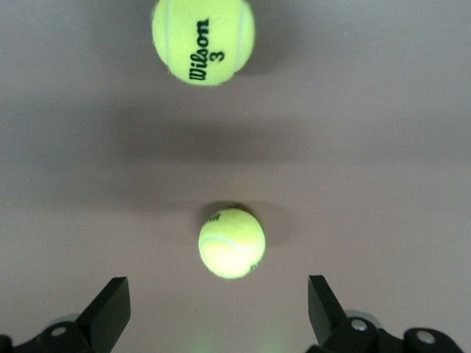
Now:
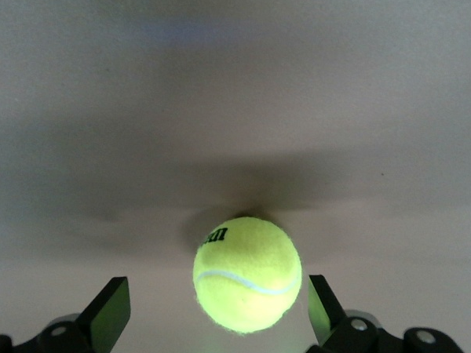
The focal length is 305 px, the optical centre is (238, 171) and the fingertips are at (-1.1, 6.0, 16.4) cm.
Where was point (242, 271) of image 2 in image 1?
[227, 237]
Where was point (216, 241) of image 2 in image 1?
[213, 220]
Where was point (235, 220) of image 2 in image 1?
[225, 210]
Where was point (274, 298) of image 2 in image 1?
[245, 255]
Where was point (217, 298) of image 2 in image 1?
[212, 252]
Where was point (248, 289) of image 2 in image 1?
[230, 247]
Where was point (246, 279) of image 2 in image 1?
[229, 241]
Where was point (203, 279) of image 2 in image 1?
[205, 241]
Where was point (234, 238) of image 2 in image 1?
[224, 219]
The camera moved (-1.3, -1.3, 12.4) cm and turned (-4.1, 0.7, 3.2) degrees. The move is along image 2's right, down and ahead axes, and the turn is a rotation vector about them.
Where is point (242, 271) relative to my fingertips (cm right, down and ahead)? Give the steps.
Match in image 1: (227, 237)
Lens distortion: small
Corrected for the turn = (227, 237) rotated by (4.1, -0.7, -3.2) degrees = (226, 215)
Disparity in y = 215 - 271 = -56 px
Pixels from centre = 215 - 171 = 44 px
Depth = (focal length · move down - pixels from centre · move ahead) / disparity = (305 · (-1.3) - 44 · 12.4) / (-56) = (-396.5 - 545.6) / (-56) = -942.1 / (-56) = 16.8 cm
Right of the camera = (x - centre x) · depth / focal length = (242 - 238) · 16.8 / 305 = 0.2 cm
Down from the camera = (y - centre y) · depth / focal length = (271 - 171) · 16.8 / 305 = 5.5 cm
From the fingertips = (right, down, depth) - fingertips = (0.2, 5.5, 16.8) - (-1.1, 6.0, 16.4) = (1.3, -0.5, 0.4) cm
Would closing now pinch that exact spot? yes
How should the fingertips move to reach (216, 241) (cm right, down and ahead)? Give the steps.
Match in image 1: (213, 220)
Lens distortion: small
Corrected for the turn = (213, 220) rotated by (4.1, -0.7, -3.2) degrees = (212, 199)
Disparity in y = 199 - 241 = -42 px
Pixels from centre = 199 - 171 = 28 px
Depth = (focal length · move down - pixels from centre · move ahead) / disparity = (305 · (-1.3) - 28 · 12.4) / (-42) = (-396.5 - 347.2) / (-42) = -743.7 / (-42) = 17.7 cm
Right of the camera = (x - centre x) · depth / focal length = (216 - 238) · 17.7 / 305 = -1.3 cm
Down from the camera = (y - centre y) · depth / focal length = (241 - 171) · 17.7 / 305 = 4.1 cm
From the fingertips = (right, down, depth) - fingertips = (-1.3, 4.1, 17.7) - (-1.1, 6.0, 16.4) = (-0.2, -1.9, 1.3) cm
Would closing now pinch that exact spot? no
